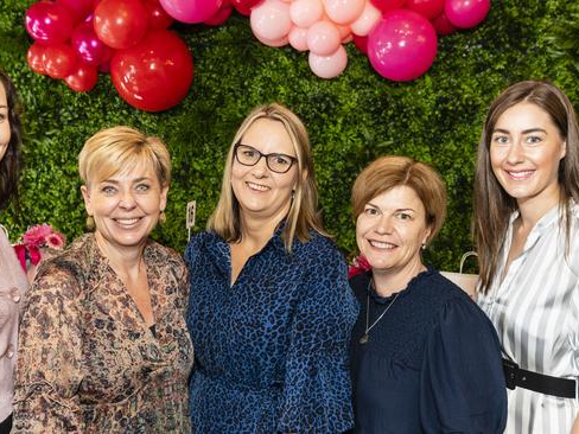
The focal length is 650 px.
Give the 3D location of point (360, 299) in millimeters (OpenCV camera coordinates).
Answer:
(226, 265, 2109)

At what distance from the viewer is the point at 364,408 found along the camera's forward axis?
1.86 meters

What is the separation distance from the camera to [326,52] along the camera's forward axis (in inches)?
125

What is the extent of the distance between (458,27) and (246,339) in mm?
2038

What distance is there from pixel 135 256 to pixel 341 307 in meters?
0.64

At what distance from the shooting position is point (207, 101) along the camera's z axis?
3.57 m

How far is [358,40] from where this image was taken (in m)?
3.20

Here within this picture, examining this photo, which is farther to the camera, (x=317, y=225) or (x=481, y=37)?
(x=481, y=37)

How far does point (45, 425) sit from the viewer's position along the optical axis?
1587 mm

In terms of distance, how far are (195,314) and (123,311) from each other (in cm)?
25

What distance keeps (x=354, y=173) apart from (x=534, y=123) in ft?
5.16

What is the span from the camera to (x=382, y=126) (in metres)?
3.42

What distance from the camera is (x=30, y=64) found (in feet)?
11.2

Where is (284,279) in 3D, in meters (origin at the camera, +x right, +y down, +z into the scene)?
(-0.02, 0.18, 1.92)

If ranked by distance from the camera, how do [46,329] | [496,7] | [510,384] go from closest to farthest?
1. [46,329]
2. [510,384]
3. [496,7]

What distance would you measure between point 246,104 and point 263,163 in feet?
5.14

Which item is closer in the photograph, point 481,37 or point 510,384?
point 510,384

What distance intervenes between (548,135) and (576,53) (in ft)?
4.72

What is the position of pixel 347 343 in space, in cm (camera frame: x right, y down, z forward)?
(17, 37, 190)

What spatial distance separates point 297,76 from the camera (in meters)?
3.47

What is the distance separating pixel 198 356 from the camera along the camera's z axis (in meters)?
2.01

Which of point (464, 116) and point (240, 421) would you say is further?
point (464, 116)

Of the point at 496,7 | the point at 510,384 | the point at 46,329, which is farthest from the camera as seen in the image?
the point at 496,7
